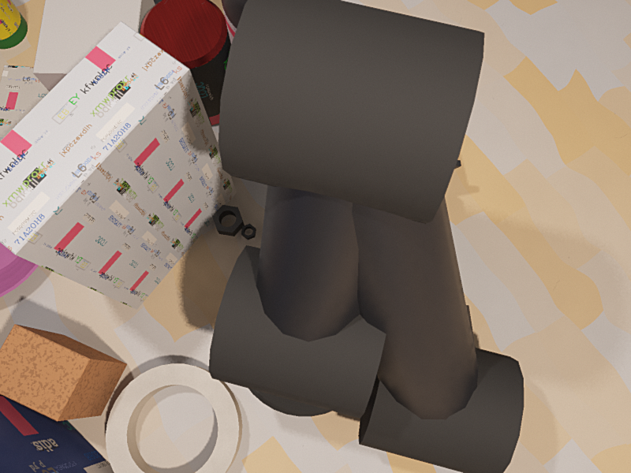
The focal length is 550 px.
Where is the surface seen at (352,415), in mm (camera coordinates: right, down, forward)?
(24, 117, 361)

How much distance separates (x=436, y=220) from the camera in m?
0.291

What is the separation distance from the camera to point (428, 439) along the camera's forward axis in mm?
391

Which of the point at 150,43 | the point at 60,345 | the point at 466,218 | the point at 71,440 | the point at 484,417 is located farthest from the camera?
the point at 466,218

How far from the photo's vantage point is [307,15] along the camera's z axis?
23.3 centimetres

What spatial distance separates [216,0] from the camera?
0.601 m

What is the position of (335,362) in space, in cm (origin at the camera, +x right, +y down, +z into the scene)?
(1.2, 7.6, 33.2)

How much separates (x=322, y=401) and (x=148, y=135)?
0.199 meters

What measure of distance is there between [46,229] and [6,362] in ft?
0.527

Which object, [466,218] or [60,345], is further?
[466,218]

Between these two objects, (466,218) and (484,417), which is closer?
(484,417)

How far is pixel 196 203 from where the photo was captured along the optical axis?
1.546 feet

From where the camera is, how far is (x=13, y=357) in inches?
16.24

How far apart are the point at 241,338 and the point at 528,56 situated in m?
0.447

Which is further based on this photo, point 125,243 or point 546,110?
point 546,110

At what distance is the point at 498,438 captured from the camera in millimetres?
385

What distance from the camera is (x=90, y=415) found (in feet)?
1.509

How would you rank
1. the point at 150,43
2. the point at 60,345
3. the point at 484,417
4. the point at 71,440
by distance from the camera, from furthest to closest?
the point at 71,440 > the point at 60,345 > the point at 484,417 > the point at 150,43

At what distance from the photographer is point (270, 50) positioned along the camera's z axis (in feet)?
0.747

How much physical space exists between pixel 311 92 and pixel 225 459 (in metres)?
0.340

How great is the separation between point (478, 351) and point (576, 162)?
0.814ft

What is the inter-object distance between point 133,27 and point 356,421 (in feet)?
1.300

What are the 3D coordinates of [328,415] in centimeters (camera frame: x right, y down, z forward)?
(1.2, 15.8, 48.6)
